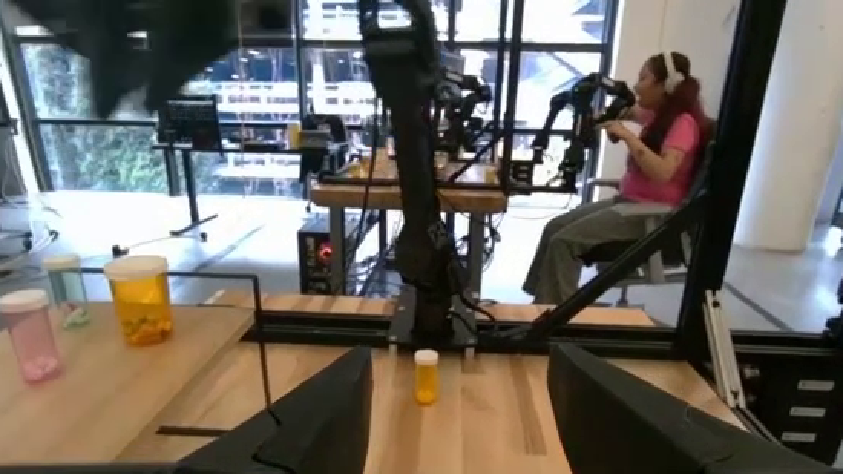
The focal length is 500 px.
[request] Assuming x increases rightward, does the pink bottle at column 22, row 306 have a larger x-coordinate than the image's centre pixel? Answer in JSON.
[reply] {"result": "no"}
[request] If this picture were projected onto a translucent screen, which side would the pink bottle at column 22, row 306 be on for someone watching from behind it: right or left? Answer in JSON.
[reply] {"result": "right"}
